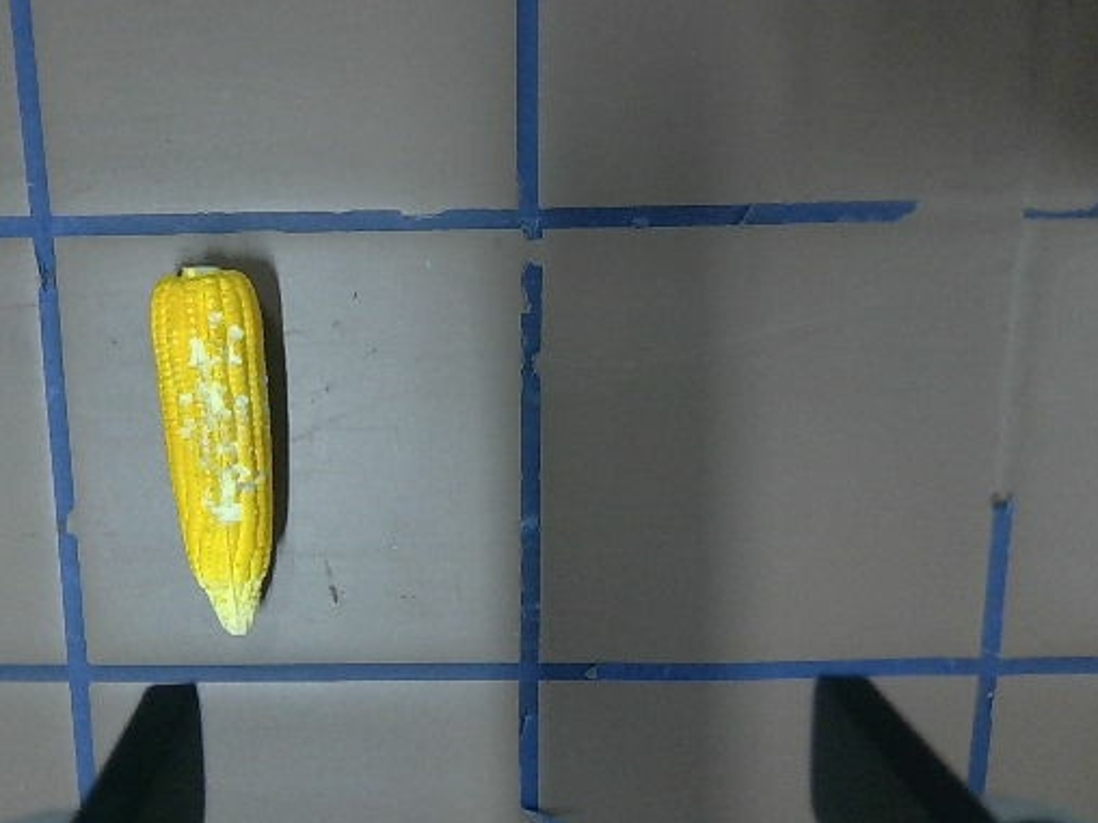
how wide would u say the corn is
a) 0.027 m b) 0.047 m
b)

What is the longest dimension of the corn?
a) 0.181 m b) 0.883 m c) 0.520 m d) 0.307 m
a)

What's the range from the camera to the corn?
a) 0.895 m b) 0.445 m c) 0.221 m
b)

